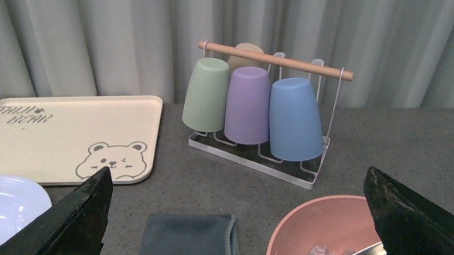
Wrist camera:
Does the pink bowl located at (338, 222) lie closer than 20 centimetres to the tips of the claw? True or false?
False.
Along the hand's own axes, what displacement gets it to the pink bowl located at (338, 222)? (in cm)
Right 14 centimetres, down 21 centimetres and forward 15 centimetres.
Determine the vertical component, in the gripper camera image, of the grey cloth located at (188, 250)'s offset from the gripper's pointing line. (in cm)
Down 28 centimetres.
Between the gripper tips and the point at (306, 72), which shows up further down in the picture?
The gripper tips.
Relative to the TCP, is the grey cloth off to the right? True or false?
False.
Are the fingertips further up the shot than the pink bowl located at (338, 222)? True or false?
True.
